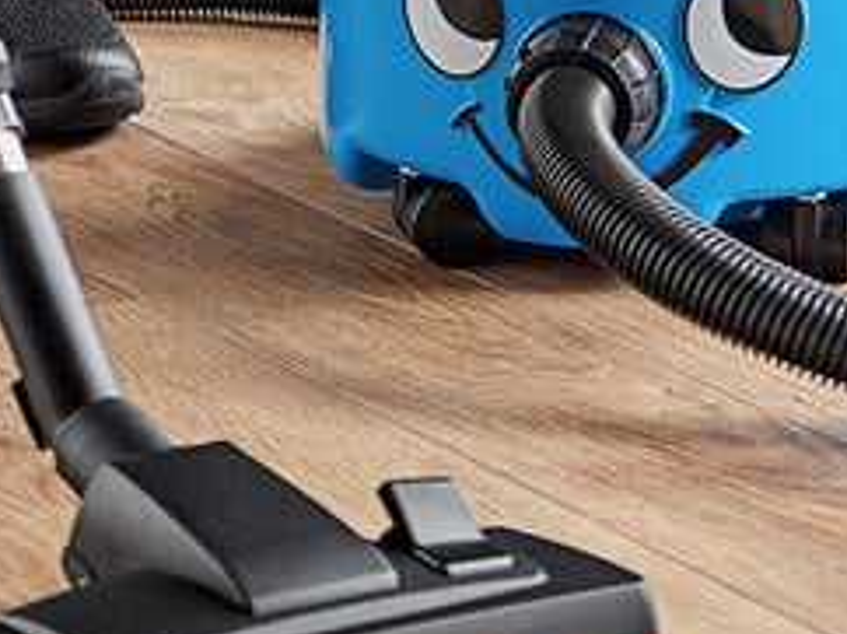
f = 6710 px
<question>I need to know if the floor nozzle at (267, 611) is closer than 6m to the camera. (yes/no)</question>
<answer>Yes.</answer>
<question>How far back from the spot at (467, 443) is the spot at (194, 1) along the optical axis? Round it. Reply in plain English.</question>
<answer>The distance from the camera to the spot at (194, 1) exceeds that to the spot at (467, 443) by 0.5m.</answer>
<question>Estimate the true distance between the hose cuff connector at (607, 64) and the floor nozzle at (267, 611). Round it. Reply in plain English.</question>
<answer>Taking depth into account, the hose cuff connector at (607, 64) and the floor nozzle at (267, 611) are 0.4m apart.</answer>
